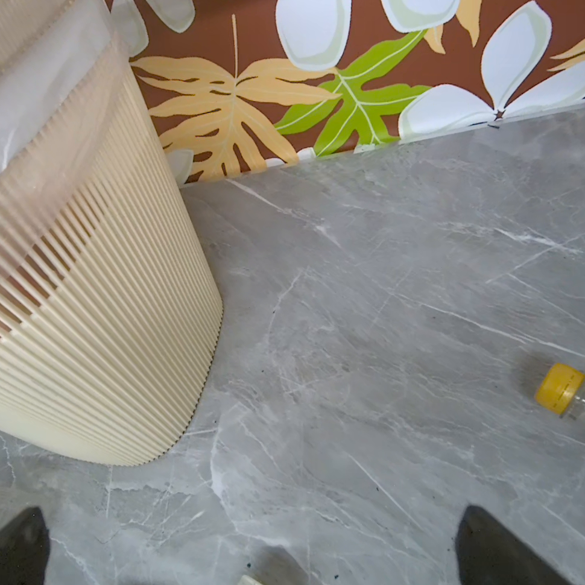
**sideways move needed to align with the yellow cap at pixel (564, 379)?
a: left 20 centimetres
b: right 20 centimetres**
b

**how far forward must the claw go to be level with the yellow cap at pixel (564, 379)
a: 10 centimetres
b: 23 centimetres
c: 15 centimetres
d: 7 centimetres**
c

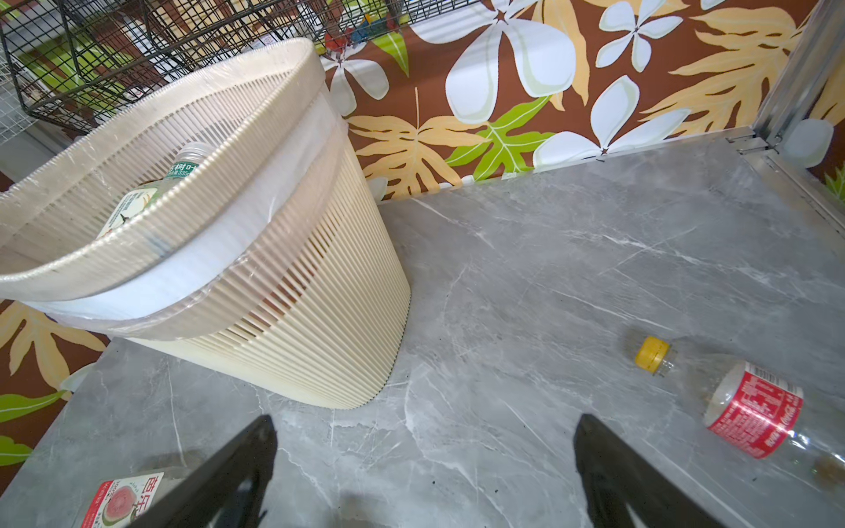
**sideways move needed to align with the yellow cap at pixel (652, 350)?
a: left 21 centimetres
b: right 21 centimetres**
b

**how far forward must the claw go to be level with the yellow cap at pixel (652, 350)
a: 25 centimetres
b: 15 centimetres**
b

